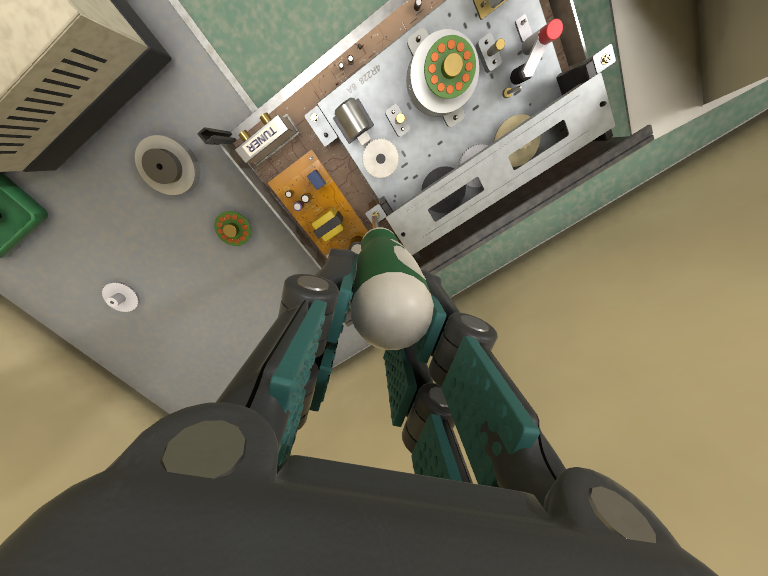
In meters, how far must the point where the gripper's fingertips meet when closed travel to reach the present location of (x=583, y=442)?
0.190

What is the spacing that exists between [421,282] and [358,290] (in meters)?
0.020

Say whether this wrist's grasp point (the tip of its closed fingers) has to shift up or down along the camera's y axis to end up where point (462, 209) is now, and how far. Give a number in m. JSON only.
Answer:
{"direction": "up", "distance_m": 0.097}

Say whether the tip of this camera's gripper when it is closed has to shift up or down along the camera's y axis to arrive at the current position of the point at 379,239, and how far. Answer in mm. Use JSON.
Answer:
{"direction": "up", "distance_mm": 39}

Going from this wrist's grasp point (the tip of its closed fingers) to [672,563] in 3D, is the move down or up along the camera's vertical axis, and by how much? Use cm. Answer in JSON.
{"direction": "down", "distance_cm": 1.6}

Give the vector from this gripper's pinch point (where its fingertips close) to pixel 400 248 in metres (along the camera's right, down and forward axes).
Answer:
(0.012, -0.033, -0.007)

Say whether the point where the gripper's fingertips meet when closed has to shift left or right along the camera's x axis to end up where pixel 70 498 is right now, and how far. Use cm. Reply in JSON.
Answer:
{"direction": "left", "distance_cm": 2.2}

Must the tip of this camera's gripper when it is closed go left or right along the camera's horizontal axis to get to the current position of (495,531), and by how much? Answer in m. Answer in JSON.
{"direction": "right", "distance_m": 0.017}

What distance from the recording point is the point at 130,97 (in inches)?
12.13

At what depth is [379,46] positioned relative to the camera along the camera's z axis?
0.988 feet

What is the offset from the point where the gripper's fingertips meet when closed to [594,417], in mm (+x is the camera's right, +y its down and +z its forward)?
(159, 78, 89)

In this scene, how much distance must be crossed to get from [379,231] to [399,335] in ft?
0.291

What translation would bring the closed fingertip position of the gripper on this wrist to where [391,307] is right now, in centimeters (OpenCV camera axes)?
(0.7, -1.1, -4.0)

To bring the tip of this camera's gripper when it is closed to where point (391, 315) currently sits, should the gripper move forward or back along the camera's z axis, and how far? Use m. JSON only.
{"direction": "back", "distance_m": 0.040}

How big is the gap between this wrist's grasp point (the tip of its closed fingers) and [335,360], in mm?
365

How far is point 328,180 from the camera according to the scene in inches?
13.44

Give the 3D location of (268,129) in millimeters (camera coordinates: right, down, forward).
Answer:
(-113, -155, 290)

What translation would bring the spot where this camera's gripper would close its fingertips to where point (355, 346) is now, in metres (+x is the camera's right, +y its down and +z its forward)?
(-0.040, 0.075, 0.335)

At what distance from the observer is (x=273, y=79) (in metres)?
0.316
